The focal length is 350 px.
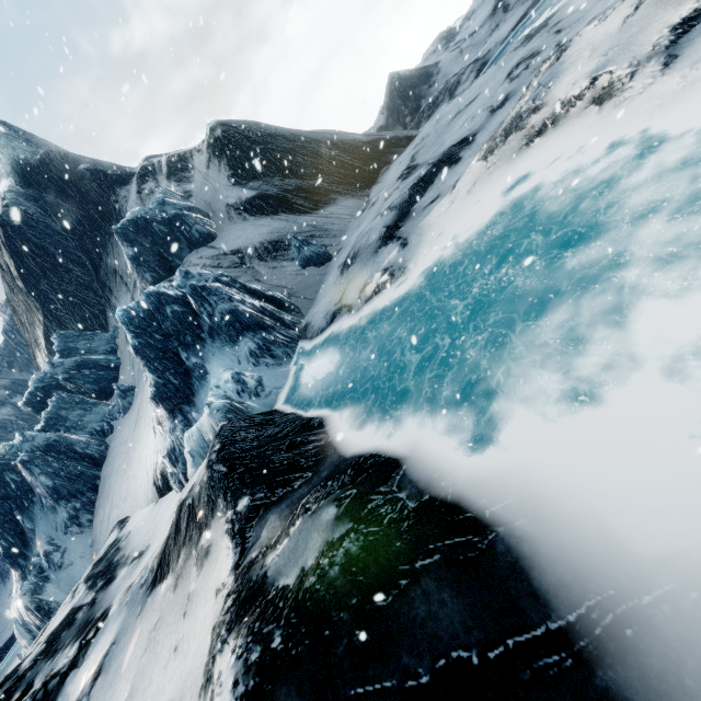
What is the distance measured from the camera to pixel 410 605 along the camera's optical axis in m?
2.82

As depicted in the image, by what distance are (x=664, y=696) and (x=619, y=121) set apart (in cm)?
704

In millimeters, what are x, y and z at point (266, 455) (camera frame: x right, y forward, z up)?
(-1571, 6570, -1961)

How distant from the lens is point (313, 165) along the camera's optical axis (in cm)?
2155

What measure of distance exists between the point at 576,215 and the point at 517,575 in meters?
5.05

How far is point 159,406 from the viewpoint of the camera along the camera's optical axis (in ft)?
45.0

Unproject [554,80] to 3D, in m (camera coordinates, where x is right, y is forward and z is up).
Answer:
(4.51, 7.73, 5.95)

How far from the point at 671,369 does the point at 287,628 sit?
4.08 meters

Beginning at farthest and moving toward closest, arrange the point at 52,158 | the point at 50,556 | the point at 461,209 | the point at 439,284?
1. the point at 52,158
2. the point at 50,556
3. the point at 461,209
4. the point at 439,284

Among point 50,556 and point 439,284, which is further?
point 50,556

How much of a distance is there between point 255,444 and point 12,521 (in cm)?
2110

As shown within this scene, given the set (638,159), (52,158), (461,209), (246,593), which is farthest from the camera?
(52,158)

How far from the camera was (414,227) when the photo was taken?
399 inches

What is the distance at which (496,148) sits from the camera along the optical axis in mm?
8586

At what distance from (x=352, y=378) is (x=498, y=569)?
5602mm

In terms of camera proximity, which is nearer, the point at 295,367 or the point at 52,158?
the point at 295,367

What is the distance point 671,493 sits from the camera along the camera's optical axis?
8.06 ft

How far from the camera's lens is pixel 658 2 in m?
6.24

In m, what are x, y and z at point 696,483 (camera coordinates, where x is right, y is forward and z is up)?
(2.37, 2.40, -0.91)

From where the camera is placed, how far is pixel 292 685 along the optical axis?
9.07 feet

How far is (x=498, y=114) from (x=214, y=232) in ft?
52.9

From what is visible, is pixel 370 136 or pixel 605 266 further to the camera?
pixel 370 136

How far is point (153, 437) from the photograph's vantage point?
1571cm
